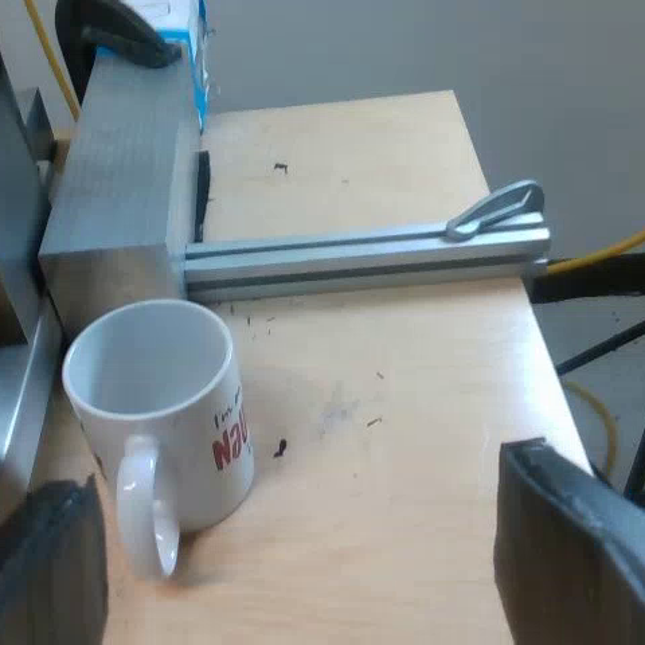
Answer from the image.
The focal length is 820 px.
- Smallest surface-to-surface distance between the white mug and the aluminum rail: 4.1 inches
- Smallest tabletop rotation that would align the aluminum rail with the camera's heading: 88°
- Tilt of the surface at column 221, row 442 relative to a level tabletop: 89°
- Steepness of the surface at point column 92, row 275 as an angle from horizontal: 90°
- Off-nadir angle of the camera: 48°
